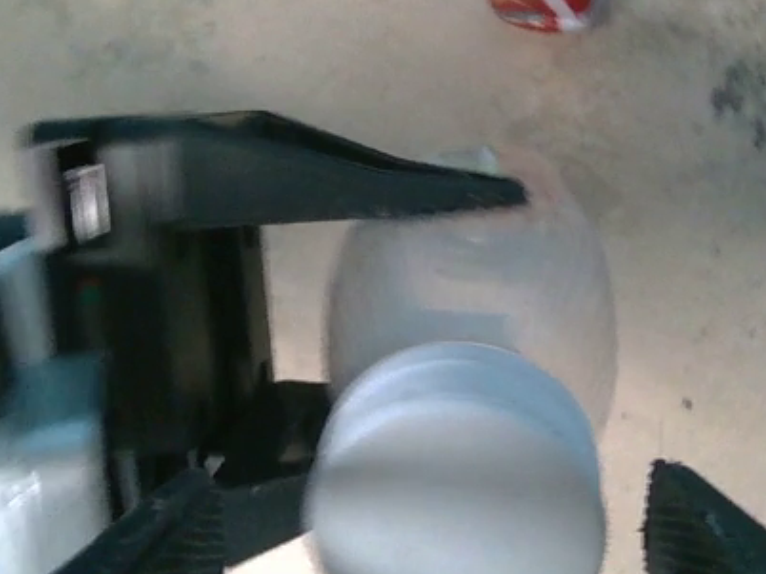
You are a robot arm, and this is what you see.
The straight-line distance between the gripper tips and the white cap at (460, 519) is 0.4 centimeters.
